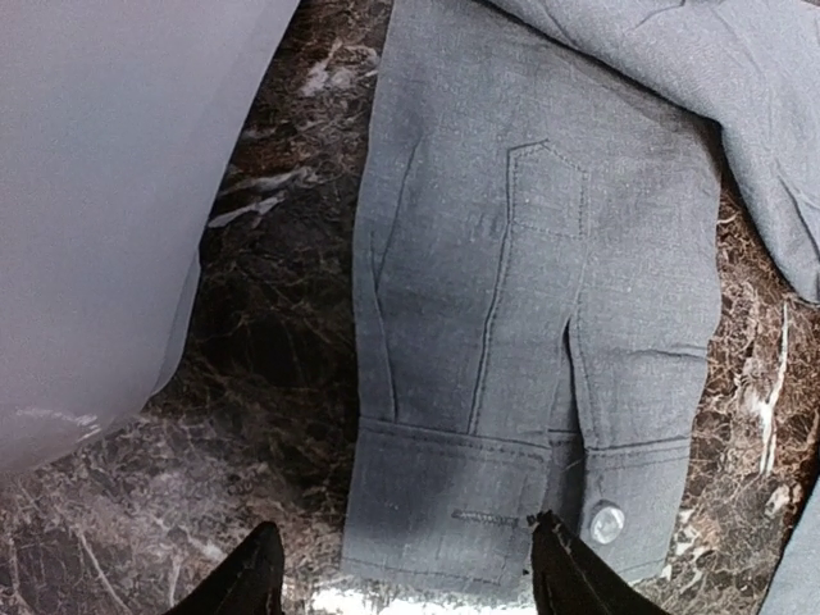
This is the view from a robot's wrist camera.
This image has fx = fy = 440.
(1) To slide the sleeve cuff at <442, 500> until it touches the pale button at <605, 522>, which way, right or left, must the sleeve cuff at <442, 500> be pushed as seen in the image?
Solution: right
(2) If the robot pushed the pale button at <605, 522> sideways toward the sleeve cuff at <442, 500>, would it push to the right or left, as seen by the camera?
Solution: left
